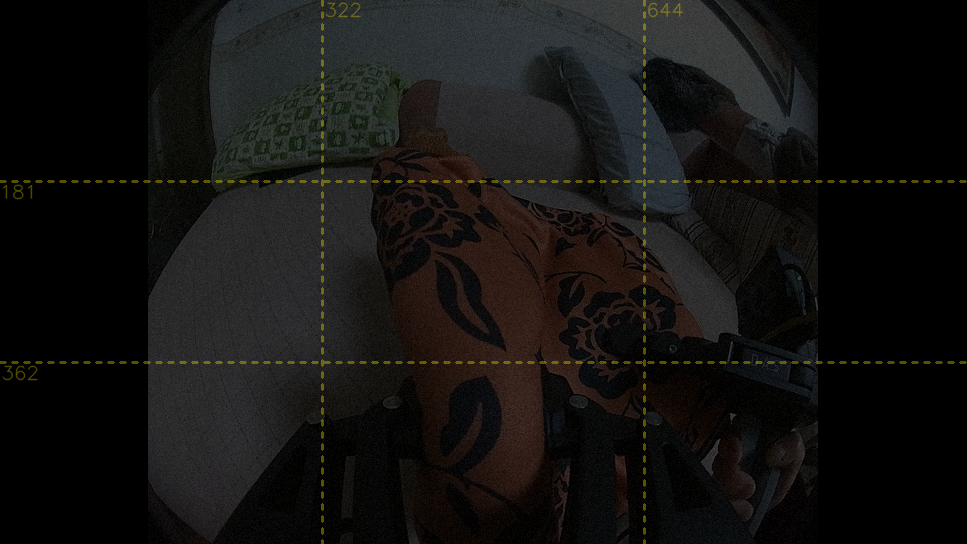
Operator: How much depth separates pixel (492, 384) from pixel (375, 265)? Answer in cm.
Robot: 24.0
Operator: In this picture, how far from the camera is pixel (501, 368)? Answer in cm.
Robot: 7.9
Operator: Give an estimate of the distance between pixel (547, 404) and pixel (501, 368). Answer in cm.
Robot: 2.3
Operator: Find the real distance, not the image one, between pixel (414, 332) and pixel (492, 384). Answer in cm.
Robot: 3.3
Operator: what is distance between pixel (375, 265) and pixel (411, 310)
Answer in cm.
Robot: 25.5
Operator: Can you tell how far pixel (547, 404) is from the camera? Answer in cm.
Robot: 8.1
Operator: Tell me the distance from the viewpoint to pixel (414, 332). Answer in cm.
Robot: 8.8
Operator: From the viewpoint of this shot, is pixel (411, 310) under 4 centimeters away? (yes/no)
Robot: No
